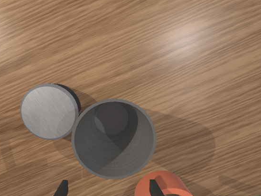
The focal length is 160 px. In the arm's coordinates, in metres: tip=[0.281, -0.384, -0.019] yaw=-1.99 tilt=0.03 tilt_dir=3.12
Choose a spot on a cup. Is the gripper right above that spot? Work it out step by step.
Cup: at (113, 138)
Going straight down, the gripper lands at: (108, 176)
Offset right in the picture ≈ 0.009 m
Offset up in the picture ≈ 0.011 m
Picture right, in the arm's axes = (cos(yaw), sin(yaw)) = (cos(-1.99), sin(-1.99)) = (-0.407, -0.913)
Picture up, in the arm's axes = (-sin(yaw), cos(yaw)) = (0.913, -0.407)
Move = offset right · picture right + offset up · picture up = 0.009 · (-0.407, -0.913) + 0.011 · (0.913, -0.407) = (0.006, -0.013) m
Goal = tip + move = (0.281, -0.384) + (0.006, -0.013) = (0.287, -0.397) m
Length of the move = √(0.006² + (-0.013)²) = 0.014 m
Lined up (within 0.02 m)? 0.014 < 0.02, so yes
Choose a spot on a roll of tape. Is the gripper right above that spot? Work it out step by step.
Roll of tape: at (167, 187)
Going straight down, the gripper lands at: (108, 176)
Offset right in the picture ≈ 0.092 m
Offset up in the picture ≈ -0.059 m
Picture right, in the arm's axes = (cos(yaw), sin(yaw)) = (cos(-1.99), sin(-1.99)) = (-0.407, -0.913)
Picture up, in the arm's axes = (-sin(yaw), cos(yaw)) = (0.913, -0.407)
Move = offset right · picture right + offset up · picture up = 0.092 · (-0.407, -0.913) + (-0.059) · (0.913, -0.407) = (-0.091, -0.060) m
Goal = tip + move = (0.281, -0.384) + (-0.091, -0.060) = (0.190, -0.444) m
Length of the move = √((-0.091)² + (-0.060)²) = 0.109 m
Lined up (within 0.02 m)? 0.109 ≥ 0.02, so no
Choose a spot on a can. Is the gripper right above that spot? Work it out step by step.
Can: at (50, 110)
Going straight down, the gripper lands at: (108, 176)
Offset right in the picture ≈ -0.083 m
Offset up in the picture ≈ 0.061 m
Picture right, in the arm's axes = (cos(yaw), sin(yaw)) = (cos(-1.99), sin(-1.99)) = (-0.407, -0.913)
Picture up, in the arm's axes = (-sin(yaw), cos(yaw)) = (0.913, -0.407)
Move = offset right · picture right + offset up · picture up = -0.083 · (-0.407, -0.913) + 0.061 · (0.913, -0.407) = (0.089, 0.051) m
Goal = tip + move = (0.281, -0.384) + (0.089, 0.051) = (0.370, -0.333) m
Length of the move = √(0.089² + 0.051²) = 0.103 m
Lined up (within 0.02 m)? 0.103 ≥ 0.02, so no
